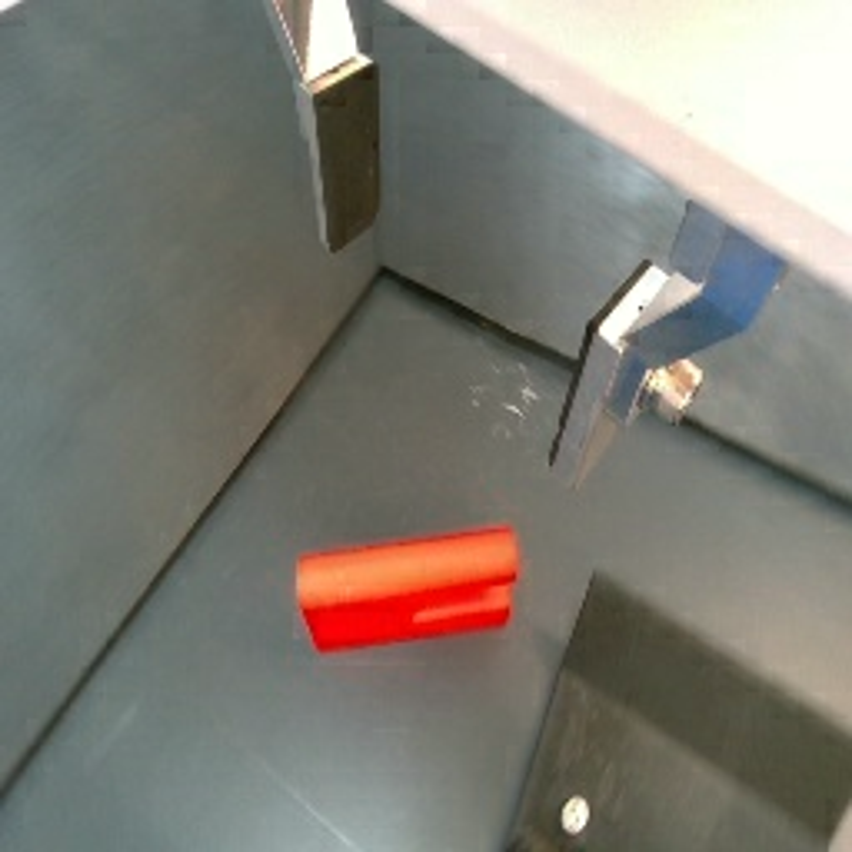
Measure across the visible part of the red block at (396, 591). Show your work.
Real span ≈ 9.8 cm
Edge pixels: (302, 605), (516, 574)
Span in pixels = sqrt((516 - 302)^2 + (605 - 574)^2) = 216 px
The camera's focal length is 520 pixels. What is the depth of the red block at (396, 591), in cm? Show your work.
Depth = focal length * real span / span in pixels = 520 * 9.8 / 216 = 23.6 cm
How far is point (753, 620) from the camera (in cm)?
27.3
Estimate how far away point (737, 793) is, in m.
0.23
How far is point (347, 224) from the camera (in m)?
0.17
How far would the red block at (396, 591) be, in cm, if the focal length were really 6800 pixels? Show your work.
Depth = focal length * real span / span in pixels = 6800 * 9.8 / 216 = 308.5 cm
